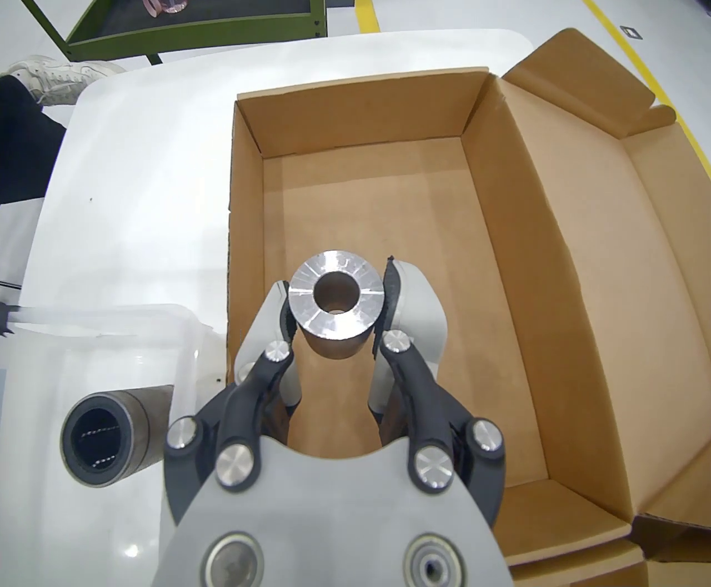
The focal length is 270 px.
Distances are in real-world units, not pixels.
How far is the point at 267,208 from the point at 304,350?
0.440 feet

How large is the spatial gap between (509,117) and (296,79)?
23.7 centimetres

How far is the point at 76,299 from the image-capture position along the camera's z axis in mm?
238

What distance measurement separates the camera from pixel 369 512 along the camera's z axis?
0.050 m

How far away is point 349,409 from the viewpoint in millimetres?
195

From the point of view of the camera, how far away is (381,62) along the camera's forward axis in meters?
0.299

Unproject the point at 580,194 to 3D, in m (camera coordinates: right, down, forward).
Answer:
(0.169, -0.061, 0.182)

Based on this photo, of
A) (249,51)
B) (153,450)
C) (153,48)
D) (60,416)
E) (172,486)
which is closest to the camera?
(172,486)

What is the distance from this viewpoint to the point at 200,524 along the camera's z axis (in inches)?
1.85

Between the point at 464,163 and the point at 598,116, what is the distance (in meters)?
0.139

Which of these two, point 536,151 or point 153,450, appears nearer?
point 153,450

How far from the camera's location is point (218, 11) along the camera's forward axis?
630 millimetres

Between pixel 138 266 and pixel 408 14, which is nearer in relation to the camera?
pixel 138 266

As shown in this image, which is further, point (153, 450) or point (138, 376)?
point (138, 376)

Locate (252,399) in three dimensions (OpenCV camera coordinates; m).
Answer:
(-0.026, 0.033, 0.072)

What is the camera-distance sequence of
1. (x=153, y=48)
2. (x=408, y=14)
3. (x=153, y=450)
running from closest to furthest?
(x=153, y=450)
(x=153, y=48)
(x=408, y=14)

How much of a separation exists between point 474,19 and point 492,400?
5.623 ft

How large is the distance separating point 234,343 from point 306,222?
0.127 m

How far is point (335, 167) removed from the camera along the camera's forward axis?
0.257 m

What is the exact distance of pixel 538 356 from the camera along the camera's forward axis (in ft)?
0.597

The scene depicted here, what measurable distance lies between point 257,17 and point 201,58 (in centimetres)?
37.3

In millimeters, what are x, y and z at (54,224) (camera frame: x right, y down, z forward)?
(-312, -58, 262)

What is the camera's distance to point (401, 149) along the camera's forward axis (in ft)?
0.848
